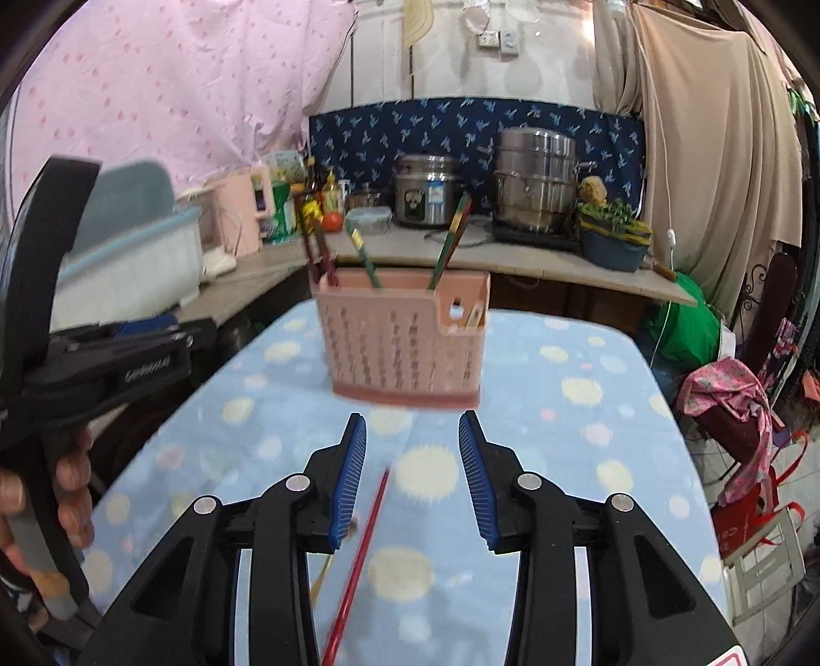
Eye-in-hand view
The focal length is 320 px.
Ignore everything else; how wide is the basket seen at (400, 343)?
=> 7.0 in.
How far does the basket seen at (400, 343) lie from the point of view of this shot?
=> 13.2 in.
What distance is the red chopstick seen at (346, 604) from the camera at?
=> 7.0 in.
